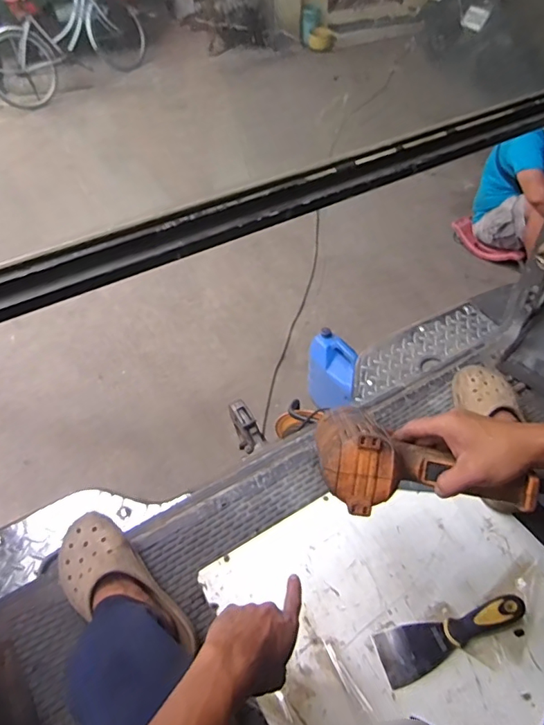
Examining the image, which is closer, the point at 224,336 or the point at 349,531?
the point at 349,531

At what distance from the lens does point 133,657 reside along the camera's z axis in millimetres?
489

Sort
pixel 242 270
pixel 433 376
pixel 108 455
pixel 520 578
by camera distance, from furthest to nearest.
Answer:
pixel 242 270 → pixel 108 455 → pixel 433 376 → pixel 520 578

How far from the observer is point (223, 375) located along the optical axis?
2.164m

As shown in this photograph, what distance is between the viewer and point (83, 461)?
74.92 inches

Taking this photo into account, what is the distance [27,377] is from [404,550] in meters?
2.054

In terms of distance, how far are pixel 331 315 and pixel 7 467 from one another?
1562 millimetres

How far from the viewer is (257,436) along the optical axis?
1.083m

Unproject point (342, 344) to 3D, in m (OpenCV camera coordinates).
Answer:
(0.260, -0.065, 1.789)

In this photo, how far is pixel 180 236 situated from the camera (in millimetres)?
425

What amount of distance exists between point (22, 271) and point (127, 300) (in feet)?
7.671

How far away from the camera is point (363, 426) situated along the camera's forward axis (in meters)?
0.461

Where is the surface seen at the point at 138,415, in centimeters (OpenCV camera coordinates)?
(-56.0, 22.3, 203.3)

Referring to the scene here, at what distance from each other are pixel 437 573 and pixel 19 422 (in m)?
1.896

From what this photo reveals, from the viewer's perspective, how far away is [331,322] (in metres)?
2.361

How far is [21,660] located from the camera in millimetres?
632

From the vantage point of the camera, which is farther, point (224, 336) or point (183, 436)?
point (224, 336)

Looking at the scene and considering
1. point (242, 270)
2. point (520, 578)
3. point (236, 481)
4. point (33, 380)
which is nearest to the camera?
point (520, 578)

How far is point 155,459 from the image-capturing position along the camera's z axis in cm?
189.4

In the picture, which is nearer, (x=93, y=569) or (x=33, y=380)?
(x=93, y=569)

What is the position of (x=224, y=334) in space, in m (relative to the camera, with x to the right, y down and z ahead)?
(-0.235, -0.139, 2.396)

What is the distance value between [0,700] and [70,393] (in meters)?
1.654

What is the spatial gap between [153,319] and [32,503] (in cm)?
106.5
